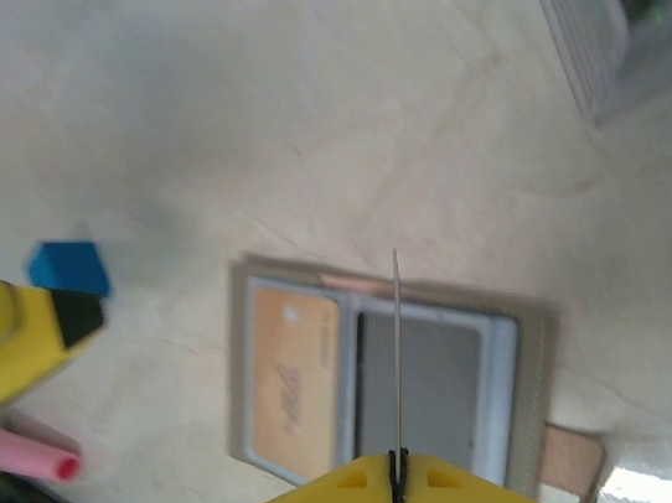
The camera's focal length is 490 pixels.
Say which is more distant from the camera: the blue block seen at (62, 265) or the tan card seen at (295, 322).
Probably the blue block.

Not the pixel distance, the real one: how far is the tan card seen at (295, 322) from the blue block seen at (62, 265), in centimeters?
About 18.7 cm apart.

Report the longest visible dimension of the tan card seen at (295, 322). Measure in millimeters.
Best guess, 86 mm.

